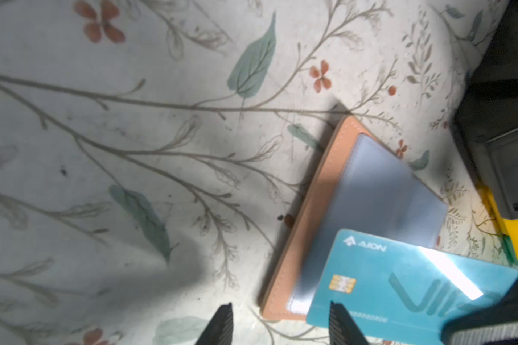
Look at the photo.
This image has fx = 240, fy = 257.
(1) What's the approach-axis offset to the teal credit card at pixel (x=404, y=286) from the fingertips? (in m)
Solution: Something like 0.016 m.
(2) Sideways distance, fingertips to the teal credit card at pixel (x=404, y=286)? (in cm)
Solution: Roughly 5.7 cm right.
